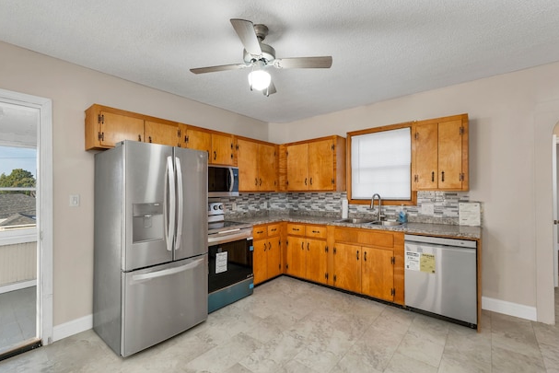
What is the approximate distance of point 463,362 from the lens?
1995 mm

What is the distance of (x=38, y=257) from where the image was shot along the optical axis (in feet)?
7.69

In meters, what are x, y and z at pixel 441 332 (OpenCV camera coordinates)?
(1.57, 1.41, 2.43)

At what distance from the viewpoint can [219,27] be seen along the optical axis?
199 cm

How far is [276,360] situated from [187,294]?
106cm

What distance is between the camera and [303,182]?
4152mm

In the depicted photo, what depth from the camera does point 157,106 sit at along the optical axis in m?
3.23

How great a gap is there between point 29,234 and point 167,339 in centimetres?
243

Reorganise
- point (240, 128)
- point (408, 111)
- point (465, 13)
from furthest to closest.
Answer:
point (240, 128), point (408, 111), point (465, 13)

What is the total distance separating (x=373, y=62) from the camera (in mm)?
2519

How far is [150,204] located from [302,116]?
298 centimetres

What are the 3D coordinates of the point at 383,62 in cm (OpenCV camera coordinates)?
(104, -124, 252)

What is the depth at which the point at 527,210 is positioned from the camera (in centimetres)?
266

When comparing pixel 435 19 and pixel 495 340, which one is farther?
pixel 495 340

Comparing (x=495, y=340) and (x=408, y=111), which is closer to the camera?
(x=495, y=340)

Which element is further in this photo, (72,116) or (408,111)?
(408,111)

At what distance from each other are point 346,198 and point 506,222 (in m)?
1.89

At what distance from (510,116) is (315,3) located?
2.56 m

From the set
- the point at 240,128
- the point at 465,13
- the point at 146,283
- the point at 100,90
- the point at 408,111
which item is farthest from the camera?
the point at 240,128

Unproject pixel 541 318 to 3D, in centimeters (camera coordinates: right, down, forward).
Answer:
(269, 135, 255)

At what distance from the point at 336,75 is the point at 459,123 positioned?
148 centimetres

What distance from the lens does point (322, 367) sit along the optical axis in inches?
78.4

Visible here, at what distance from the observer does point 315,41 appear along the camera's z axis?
2.19 metres
